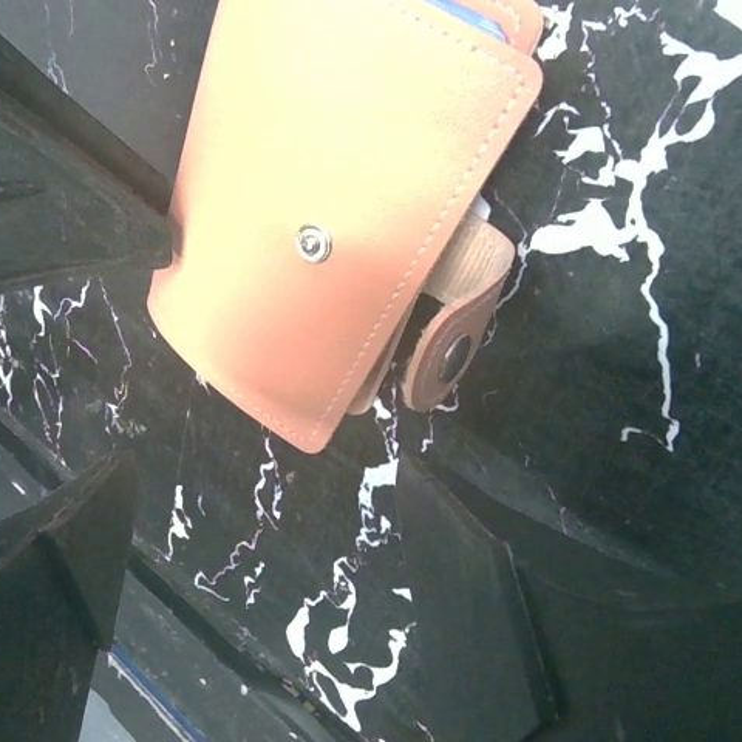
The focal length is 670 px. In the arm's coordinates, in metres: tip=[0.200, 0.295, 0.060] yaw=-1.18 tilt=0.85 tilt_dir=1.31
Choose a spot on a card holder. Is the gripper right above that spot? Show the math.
Card holder: at (362, 107)
Going straight down, the gripper lands at: (336, 424)
Gap right in the image: about 0.003 m
Gap up in the image: about 0.073 m
Image right, in the arm's axes = (cos(yaw), sin(yaw)) = (cos(-1.18), sin(-1.18)) = (0.381, -0.925)
Image up, in the arm's axes = (-sin(yaw), cos(yaw)) = (0.925, 0.381)
Move = gap right * image right + gap up * image up = 0.003 * (0.381, -0.925) + 0.073 * (0.925, 0.381) = (0.069, 0.025) m
Goal = tip + move = (0.200, 0.295) + (0.069, 0.025) = (0.269, 0.320) m
Length of the move = sqrt(0.069^2 + 0.025^2) = 0.073 m
Lined up (within 0.02 m)? 0.073 >= 0.02, so no
